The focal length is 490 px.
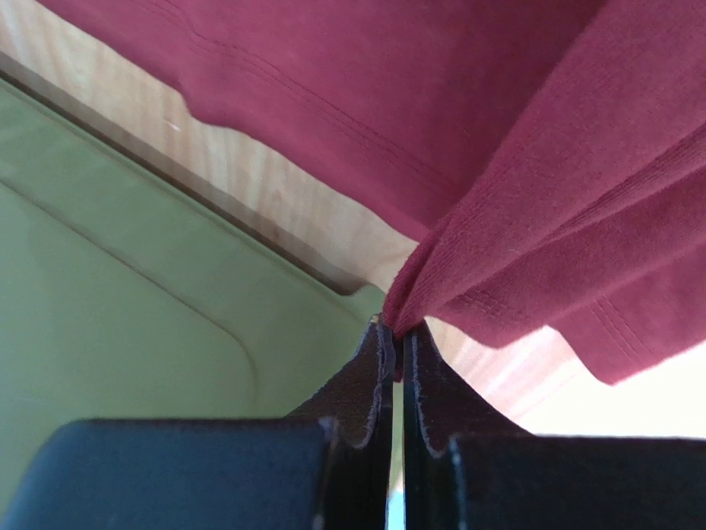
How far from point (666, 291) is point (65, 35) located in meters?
0.258

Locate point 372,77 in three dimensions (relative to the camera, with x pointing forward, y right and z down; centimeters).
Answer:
(15.3, 0.6, -5.8)

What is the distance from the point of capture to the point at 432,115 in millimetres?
150

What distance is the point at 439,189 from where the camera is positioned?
0.164 metres

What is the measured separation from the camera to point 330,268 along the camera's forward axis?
234 mm

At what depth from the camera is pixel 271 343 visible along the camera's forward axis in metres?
0.185

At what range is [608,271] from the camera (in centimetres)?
13.7

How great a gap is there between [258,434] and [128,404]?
0.143 meters

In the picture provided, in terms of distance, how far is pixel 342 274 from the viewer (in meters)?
0.232

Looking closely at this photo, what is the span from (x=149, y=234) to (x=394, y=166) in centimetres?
10.2

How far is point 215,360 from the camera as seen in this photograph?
17.5 centimetres

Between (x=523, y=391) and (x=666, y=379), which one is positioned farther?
(x=523, y=391)

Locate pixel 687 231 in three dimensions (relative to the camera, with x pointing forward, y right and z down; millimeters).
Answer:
(122, 89, -9)

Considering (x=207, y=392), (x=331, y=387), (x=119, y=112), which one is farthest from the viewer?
(x=119, y=112)

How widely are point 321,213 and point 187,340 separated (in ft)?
0.243

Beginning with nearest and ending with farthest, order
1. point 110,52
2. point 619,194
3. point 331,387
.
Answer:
1. point 331,387
2. point 619,194
3. point 110,52

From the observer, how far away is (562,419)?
21.6cm

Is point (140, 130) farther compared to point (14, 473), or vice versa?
point (140, 130)

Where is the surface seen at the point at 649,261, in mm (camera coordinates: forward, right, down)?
(131, 84, -1)

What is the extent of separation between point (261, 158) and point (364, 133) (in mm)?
60

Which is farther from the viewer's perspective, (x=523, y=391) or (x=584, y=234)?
(x=523, y=391)

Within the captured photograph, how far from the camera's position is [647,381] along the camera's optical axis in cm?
17.4

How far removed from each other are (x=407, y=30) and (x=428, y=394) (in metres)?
0.102
